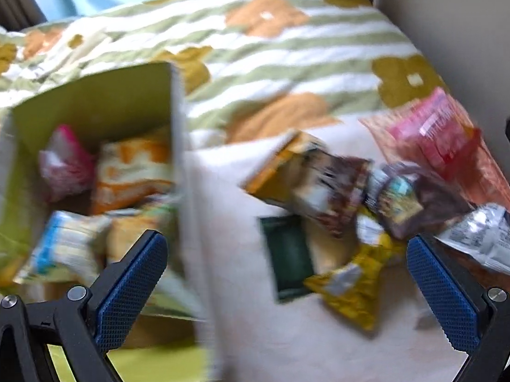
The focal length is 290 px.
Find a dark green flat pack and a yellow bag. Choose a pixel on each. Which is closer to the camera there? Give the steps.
Dark green flat pack: pixel (288, 258), depth ~ 28.7 cm
Yellow bag: pixel (353, 286), depth ~ 24.6 cm
Compare the depths: 24.6 < 28.7
Closer: yellow bag
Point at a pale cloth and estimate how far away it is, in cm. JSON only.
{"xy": [288, 355], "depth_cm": 22.4}
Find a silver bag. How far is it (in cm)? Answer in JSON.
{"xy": [487, 235], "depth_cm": 23.5}
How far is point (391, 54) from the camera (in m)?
0.844
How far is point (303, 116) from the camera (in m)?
0.661
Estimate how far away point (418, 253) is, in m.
0.092
